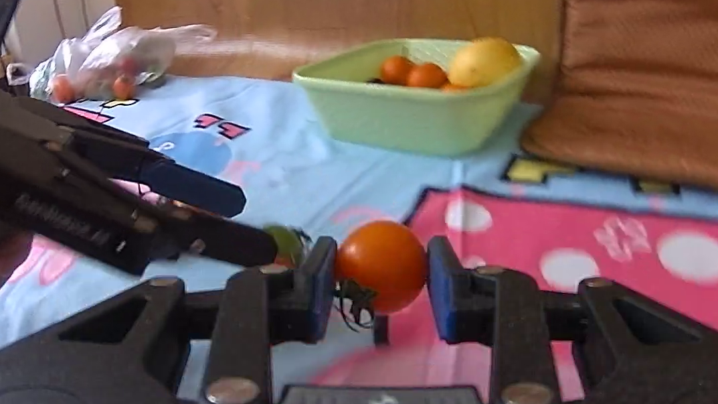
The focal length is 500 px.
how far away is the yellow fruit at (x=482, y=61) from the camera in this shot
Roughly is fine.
about 40 cm
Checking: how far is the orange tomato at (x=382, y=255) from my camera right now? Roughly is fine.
about 13 cm
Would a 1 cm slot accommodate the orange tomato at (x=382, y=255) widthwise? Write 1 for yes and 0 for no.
0
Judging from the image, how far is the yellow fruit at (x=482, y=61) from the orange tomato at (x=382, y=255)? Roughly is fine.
about 29 cm
